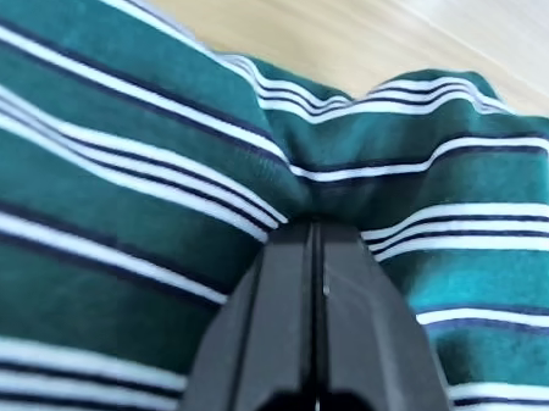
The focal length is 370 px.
> What distance is the point at (465, 335) from the camera at? (in metres) Number only.
0.083
> depth from camera for the point at (187, 198)
(in metres) Number only.
0.085
> What's the camera's distance to the point at (253, 0)? (in metres) Number only.
0.159
> How far away does the point at (81, 17) sit from the point where this was shot? (in metres) Number only.
0.090
> Which is the more faraway one, the point at (76, 293) or the point at (290, 18)?
point at (290, 18)
> I'd like the distance from the camera to the point at (229, 264). (in metres) Number only.
0.086
